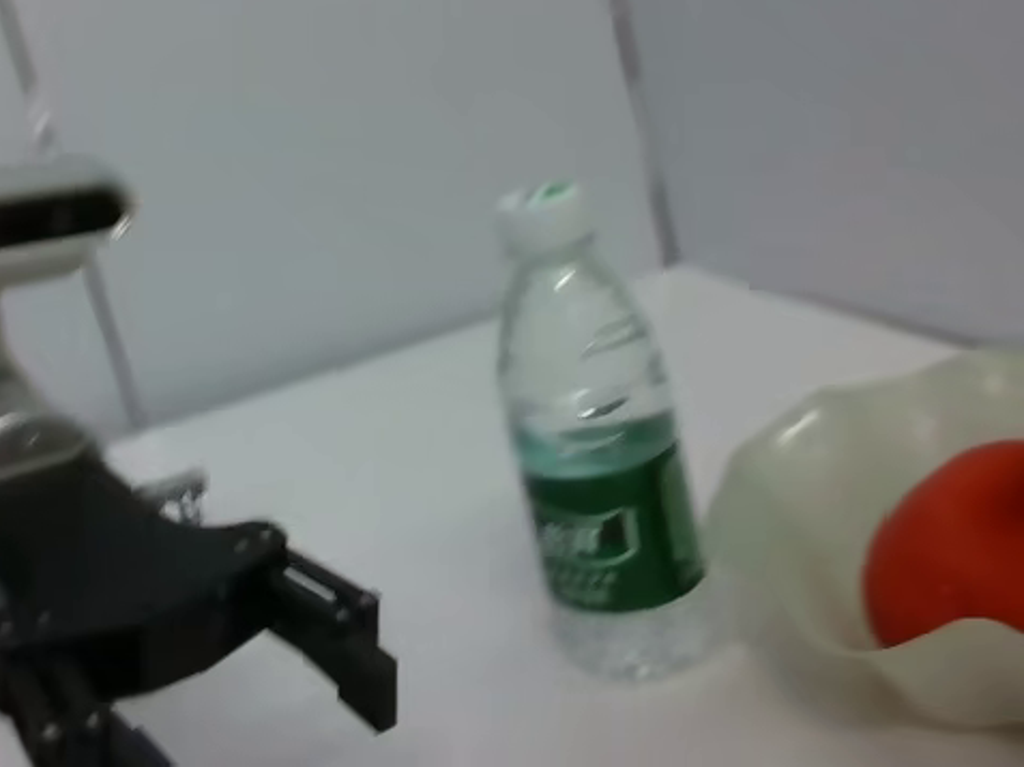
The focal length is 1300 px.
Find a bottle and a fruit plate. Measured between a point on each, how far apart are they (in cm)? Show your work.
Bottle: pixel (582, 374), depth ≈ 44.7 cm
Fruit plate: pixel (806, 493), depth ≈ 50.4 cm
Gap in the image plane ≈ 10.8 cm
Depth gap = 50.4 - 44.7 = 5.7 cm
Total distance = √(gap in the image plane² + depth gap²) = √(10.8² + 5.7²) = 12.2 cm
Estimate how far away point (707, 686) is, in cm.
45.7
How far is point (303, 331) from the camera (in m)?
0.90
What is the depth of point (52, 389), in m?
0.87
